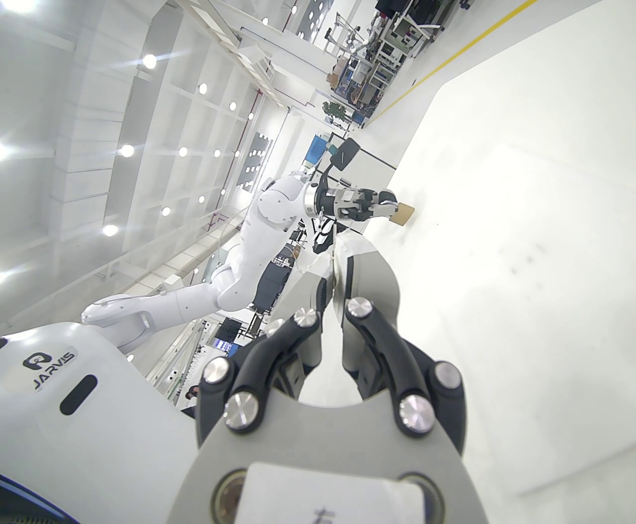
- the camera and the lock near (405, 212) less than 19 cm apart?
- no
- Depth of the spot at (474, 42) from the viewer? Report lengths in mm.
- 2218 mm
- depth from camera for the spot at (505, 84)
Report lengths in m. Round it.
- 0.36 m
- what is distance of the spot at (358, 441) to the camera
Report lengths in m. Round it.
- 0.05 m
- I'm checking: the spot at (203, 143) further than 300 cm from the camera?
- yes
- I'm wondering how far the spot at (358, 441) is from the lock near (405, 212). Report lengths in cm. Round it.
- 45 cm
